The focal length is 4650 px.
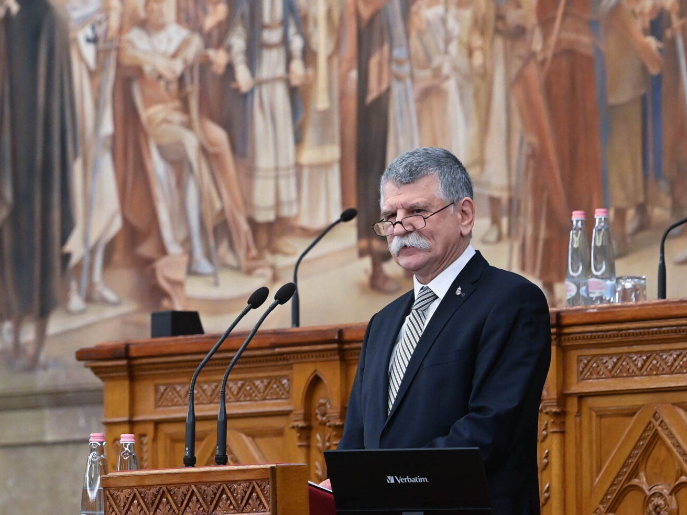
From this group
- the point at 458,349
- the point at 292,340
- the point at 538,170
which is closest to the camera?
the point at 458,349

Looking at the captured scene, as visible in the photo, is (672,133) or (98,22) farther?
(98,22)

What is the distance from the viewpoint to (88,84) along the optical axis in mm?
24681

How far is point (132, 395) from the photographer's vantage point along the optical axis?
19.0 m

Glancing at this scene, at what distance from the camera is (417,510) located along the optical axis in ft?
35.2

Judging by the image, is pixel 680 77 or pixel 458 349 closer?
pixel 458 349

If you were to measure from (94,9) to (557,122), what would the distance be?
13.0 feet

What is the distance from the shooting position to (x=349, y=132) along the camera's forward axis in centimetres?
2284

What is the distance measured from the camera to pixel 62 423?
23909 mm

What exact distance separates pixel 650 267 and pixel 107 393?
2.73 meters

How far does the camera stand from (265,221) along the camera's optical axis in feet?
76.6

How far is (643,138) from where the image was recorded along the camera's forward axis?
68.8ft

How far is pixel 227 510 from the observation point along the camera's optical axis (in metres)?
11.2

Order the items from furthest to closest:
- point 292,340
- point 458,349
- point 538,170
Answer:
point 538,170
point 292,340
point 458,349

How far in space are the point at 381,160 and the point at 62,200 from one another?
8.92 feet

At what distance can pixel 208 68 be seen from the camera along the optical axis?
2386 centimetres

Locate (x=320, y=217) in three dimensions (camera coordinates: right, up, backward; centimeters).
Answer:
(-11, 20, -2300)

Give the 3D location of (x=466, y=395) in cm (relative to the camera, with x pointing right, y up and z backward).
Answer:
(31, -35, -1168)

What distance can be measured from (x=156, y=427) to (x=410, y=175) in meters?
7.20

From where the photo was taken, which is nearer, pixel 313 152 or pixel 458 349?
pixel 458 349

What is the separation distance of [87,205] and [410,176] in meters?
12.9

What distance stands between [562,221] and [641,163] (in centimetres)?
60

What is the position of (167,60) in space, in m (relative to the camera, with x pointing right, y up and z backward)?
(-0.91, 1.02, -24.19)
